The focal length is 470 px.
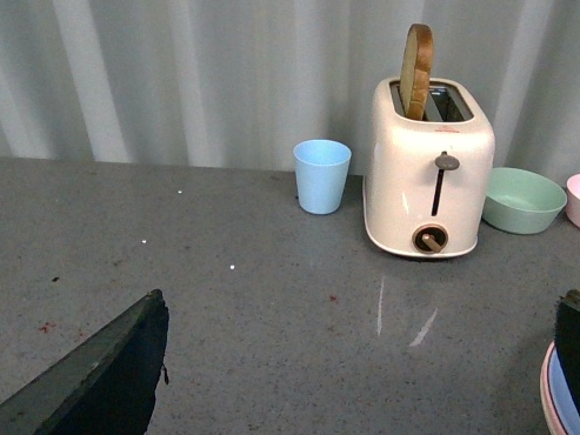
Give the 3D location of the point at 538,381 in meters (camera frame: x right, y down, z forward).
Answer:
(0.225, 0.149, 0.413)

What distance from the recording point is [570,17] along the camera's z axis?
61.0 cm

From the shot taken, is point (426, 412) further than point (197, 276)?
No

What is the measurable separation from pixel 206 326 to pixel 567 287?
15.92 inches

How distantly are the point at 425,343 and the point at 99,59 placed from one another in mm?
571

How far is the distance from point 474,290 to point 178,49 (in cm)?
50.1

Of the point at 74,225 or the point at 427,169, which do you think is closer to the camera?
the point at 427,169

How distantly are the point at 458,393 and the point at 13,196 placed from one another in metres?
0.64

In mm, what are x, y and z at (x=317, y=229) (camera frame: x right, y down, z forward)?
(36, 16, 616)

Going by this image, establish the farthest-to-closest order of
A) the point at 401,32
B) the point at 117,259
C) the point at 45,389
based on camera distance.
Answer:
the point at 401,32, the point at 117,259, the point at 45,389

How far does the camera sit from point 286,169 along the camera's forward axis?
0.76 metres

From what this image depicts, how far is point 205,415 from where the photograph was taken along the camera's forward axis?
392 mm

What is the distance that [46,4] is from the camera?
0.66 metres

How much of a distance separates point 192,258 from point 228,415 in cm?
22.0

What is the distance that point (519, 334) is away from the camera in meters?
0.46

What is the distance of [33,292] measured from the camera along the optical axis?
52.0 centimetres

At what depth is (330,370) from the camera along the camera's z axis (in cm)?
42.7

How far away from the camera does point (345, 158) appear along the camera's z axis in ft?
2.13

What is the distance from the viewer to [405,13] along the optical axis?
61.2 cm

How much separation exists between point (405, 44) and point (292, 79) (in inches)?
6.49

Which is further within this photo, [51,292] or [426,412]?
[51,292]

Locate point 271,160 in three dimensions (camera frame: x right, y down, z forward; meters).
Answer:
(-0.030, -0.093, 0.765)

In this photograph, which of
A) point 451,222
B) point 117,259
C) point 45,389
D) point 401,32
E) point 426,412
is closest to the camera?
point 45,389
